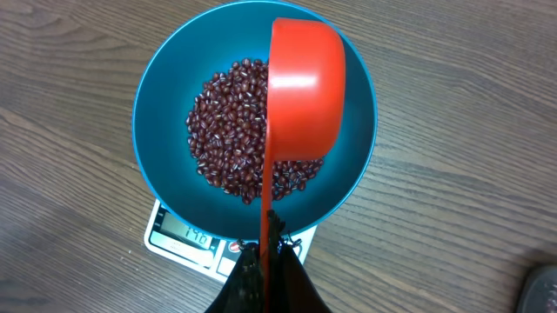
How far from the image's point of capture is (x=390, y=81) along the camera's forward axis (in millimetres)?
287

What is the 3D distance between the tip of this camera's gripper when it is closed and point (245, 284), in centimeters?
3.1

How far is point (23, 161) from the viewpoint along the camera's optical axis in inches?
12.22

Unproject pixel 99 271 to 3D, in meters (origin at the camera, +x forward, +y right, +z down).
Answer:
(0.289, -0.183, 0.121)

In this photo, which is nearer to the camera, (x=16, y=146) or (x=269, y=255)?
(x=269, y=255)

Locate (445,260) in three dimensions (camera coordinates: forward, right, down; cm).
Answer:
(26.4, 15.9, 9.9)

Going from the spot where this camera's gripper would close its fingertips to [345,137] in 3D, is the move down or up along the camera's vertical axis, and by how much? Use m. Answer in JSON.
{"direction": "up", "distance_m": 0.049}

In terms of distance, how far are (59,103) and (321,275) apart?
339mm

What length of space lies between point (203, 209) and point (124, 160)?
0.475ft

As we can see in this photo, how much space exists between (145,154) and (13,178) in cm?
23.0

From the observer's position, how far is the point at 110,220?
29.4cm

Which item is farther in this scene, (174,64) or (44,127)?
(44,127)

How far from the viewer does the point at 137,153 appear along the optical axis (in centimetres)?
19.1

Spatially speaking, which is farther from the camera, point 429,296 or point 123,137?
point 123,137

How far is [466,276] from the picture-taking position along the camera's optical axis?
0.261 metres

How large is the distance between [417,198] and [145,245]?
0.276m

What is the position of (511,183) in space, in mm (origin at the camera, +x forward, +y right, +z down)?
(267, 225, 27)

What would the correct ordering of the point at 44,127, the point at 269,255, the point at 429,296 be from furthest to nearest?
1. the point at 44,127
2. the point at 429,296
3. the point at 269,255

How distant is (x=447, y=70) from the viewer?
284 millimetres

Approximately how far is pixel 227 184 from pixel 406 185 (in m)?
0.172

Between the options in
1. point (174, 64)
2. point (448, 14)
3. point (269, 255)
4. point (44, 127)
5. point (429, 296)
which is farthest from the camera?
point (44, 127)

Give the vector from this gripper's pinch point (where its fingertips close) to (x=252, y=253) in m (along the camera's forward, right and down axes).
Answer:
(-0.012, -0.007, -0.006)

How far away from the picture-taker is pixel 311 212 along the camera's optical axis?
198 millimetres

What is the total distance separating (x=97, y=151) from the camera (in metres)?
0.304

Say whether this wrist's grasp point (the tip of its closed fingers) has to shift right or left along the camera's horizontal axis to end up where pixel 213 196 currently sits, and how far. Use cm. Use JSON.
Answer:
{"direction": "left", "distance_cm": 5.1}

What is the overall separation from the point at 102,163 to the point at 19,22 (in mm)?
204

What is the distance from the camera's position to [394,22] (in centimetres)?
29.4
